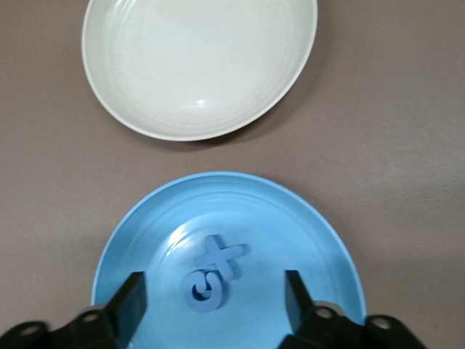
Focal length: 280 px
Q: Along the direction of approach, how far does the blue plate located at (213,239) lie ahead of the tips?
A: roughly 2.3 inches
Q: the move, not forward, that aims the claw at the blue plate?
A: 0.2 inches to the left, 0.1 inches up
